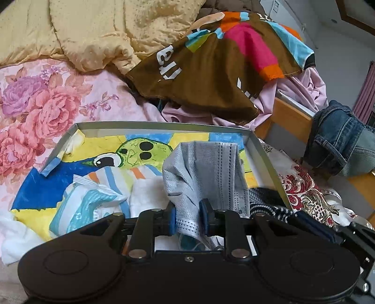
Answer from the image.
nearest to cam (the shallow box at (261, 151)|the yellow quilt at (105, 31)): the shallow box
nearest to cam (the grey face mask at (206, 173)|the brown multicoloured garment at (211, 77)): the grey face mask
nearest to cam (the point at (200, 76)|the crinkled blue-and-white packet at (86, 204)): the crinkled blue-and-white packet at (86, 204)
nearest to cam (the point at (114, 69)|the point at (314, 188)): the point at (314, 188)
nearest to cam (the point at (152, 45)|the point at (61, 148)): the point at (61, 148)
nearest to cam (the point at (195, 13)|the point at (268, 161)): the point at (268, 161)
